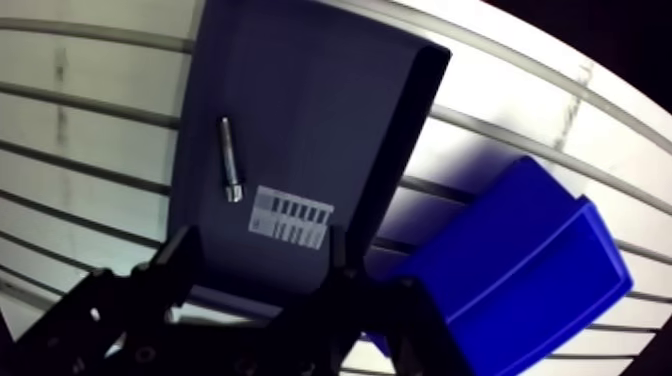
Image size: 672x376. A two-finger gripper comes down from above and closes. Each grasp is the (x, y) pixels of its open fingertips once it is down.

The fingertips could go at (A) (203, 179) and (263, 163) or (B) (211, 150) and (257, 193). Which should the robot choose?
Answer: A

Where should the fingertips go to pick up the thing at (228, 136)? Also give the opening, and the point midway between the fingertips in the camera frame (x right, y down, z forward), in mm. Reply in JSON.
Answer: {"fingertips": [[207, 166], [258, 161]], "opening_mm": 32, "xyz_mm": [-60, -21, 227]}

